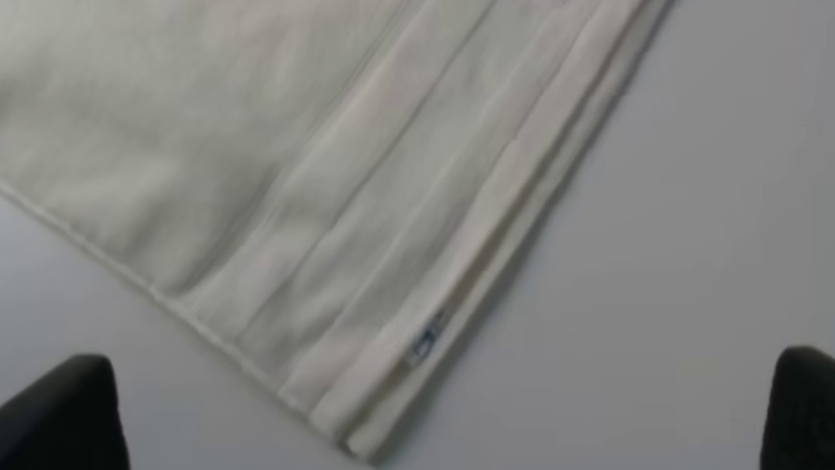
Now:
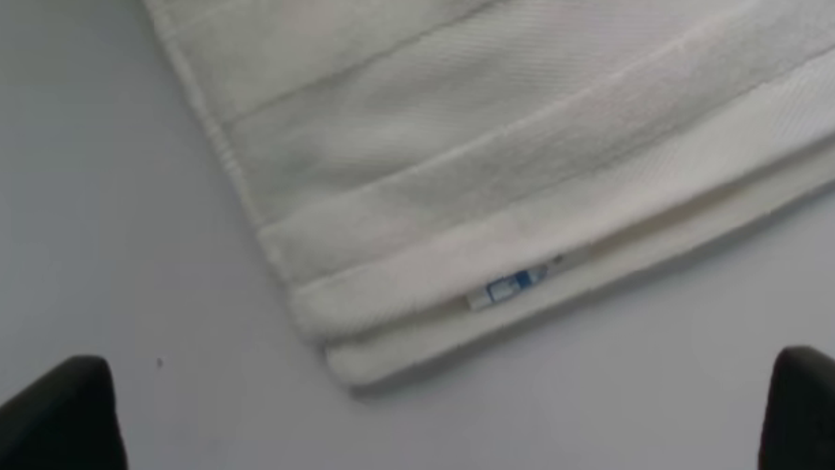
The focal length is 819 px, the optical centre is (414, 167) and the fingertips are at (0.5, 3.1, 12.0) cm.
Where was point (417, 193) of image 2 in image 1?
[353, 322]
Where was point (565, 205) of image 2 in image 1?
[430, 284]
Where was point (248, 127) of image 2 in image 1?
[248, 337]
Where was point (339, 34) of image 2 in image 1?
[277, 263]
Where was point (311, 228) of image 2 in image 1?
[306, 373]
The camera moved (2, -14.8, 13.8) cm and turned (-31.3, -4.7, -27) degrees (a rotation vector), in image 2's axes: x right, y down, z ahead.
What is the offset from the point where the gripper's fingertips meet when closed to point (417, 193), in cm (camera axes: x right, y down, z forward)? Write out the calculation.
In image 1: (353, 322)
Lens distortion: small
Without the rotation = (353, 322) rotated by (31.3, 4.7, 27) degrees = (461, -155)
Parallax in y = -155 - 193 = -348 px
Pixels from centre = -155 - 167 = -322 px
Depth = (focal length * move down - pixels from centre * move ahead) / parallax = (819 * (-14.8) - (-322) * 13.8) / (-348) = (-12121.2 - (-4443.6)) / (-348) = -7677.6 / (-348) = 22.1 cm
Right of the camera = (x - centre x) * depth / focal length = (417 - 414) * 22.1 / 819 = 0.1 cm
Down from the camera = (y - centre y) * depth / focal length = (193 - 167) * 22.1 / 819 = 0.7 cm
From the fingertips = (right, down, depth) - fingertips = (0.1, 0.7, 22.1) - (0.5, 3.1, 12.0) = (-0.4, -2.4, 10.1) cm
Between the fingers? no
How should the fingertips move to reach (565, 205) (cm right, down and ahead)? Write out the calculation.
In image 1: (430, 284)
Lens distortion: small
Without the rotation = (430, 284) rotated by (31.3, 4.7, 27) degrees = (552, -155)
Parallax in y = -155 - 205 = -360 px
Pixels from centre = -155 - 167 = -322 px
Depth = (focal length * move down - pixels from centre * move ahead) / parallax = (819 * (-14.8) - (-322) * 13.8) / (-360) = (-12121.2 - (-4443.6)) / (-360) = -7677.6 / (-360) = 21.3 cm
Right of the camera = (x - centre x) * depth / focal length = (565 - 414) * 21.3 / 819 = 3.9 cm
Down from the camera = (y - centre y) * depth / focal length = (205 - 167) * 21.3 / 819 = 1.0 cm
From the fingertips = (right, down, depth) - fingertips = (3.9, 1.0, 21.3) - (0.5, 3.1, 12.0) = (3.4, -2.1, 9.3) cm
Between the fingers? no
